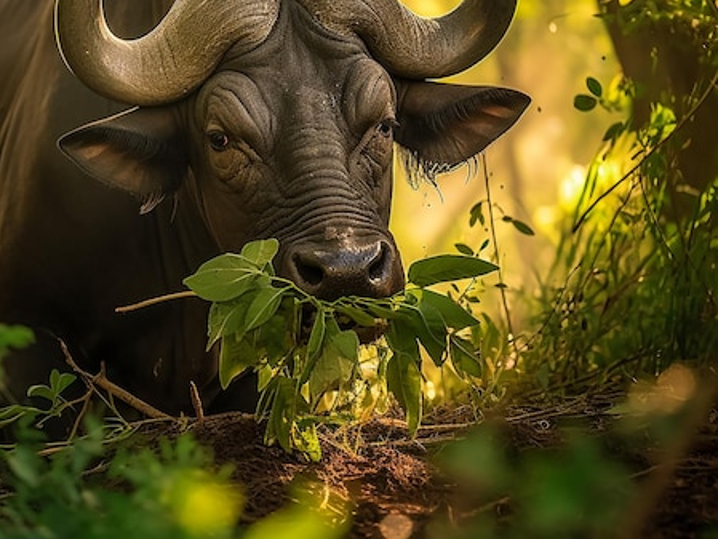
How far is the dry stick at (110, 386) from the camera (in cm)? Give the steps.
Edge pixels: (56, 339), (171, 420)
Actual size ≈ 39.4 cm
Apparent size = √((171 − 56)² + (420 − 339)²) = 141 px
Focal length ≈ 3380 px
Depth = focal length × actual size / apparent size = 3380 × 39.4 / 141 = 944.5 cm
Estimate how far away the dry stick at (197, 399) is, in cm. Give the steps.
Edge pixels: (190, 381), (202, 421)
Actual size ≈ 10.8 cm
Apparent size = √((202 − 190)² + (421 − 381)²) = 42 px
Depth = focal length × actual size / apparent size = 3380 × 10.8 / 42 = 869.1 cm
